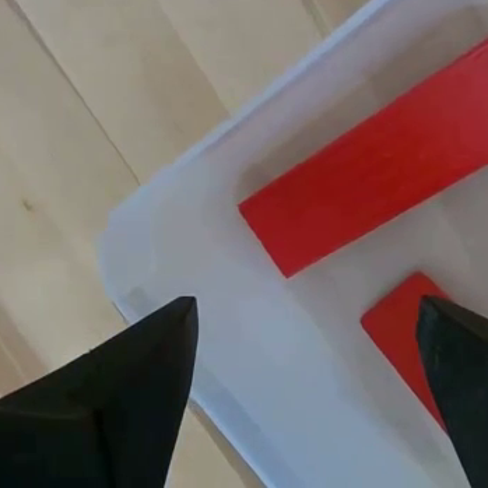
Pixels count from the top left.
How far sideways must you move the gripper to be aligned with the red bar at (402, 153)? 0.028 m to the right.
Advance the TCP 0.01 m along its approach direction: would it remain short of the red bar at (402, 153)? Yes.
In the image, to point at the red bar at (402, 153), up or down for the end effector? Up.
